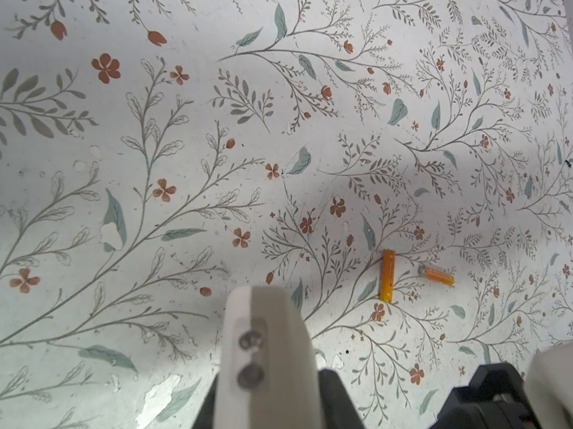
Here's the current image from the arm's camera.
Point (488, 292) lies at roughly 41.0 centimeters from the camera.
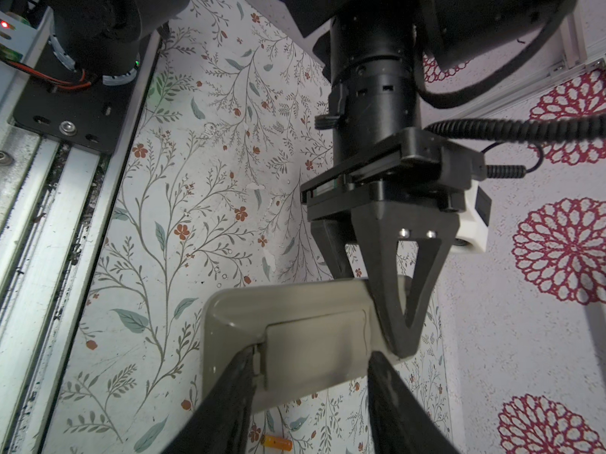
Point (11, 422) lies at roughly 19.4 centimeters from the camera.
